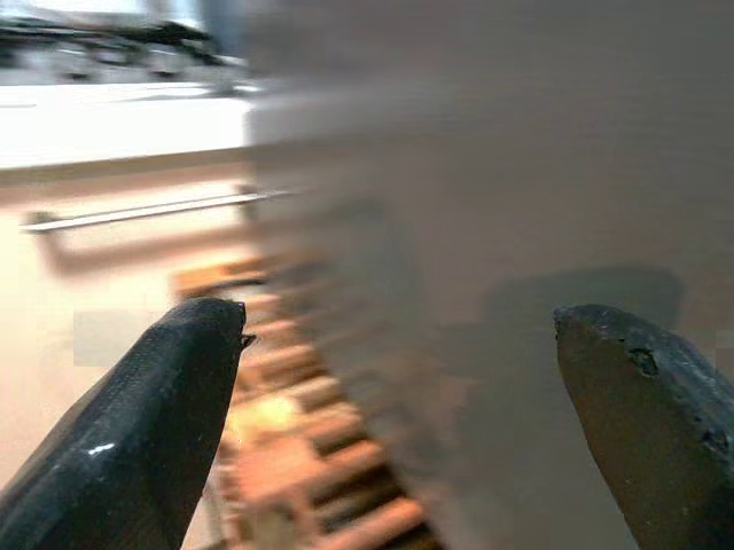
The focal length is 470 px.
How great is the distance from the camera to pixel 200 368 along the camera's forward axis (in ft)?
0.25

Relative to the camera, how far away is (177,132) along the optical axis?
0.41 metres

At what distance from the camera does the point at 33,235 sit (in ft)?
1.33

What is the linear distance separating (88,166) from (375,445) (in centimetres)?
33.0

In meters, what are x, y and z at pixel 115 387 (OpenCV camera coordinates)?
(-0.034, 0.016, 0.063)

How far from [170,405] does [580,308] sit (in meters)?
0.08

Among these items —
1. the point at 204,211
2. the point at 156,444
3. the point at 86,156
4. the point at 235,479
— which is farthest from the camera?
the point at 204,211

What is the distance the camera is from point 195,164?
43.6 cm

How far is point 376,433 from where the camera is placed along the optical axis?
12.00 inches

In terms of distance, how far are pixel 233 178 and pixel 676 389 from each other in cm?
44.6

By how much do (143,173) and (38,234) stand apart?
0.10 meters

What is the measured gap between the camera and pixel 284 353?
1.262 ft

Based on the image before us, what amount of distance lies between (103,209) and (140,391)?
41.8cm

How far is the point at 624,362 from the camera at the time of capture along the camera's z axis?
7.6 cm

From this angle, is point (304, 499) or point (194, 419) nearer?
point (194, 419)

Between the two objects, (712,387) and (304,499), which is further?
(304,499)

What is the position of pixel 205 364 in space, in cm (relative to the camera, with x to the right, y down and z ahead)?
(-2.7, 1.6, 7.8)

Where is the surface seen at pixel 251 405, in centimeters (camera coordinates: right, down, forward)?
(-8.3, 9.7, 33.5)

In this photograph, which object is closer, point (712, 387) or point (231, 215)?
point (712, 387)

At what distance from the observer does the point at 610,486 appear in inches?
3.25

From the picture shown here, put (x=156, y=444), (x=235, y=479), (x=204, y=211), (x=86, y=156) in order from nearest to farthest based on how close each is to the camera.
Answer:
(x=156, y=444)
(x=235, y=479)
(x=86, y=156)
(x=204, y=211)

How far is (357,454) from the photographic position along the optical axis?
0.31 m
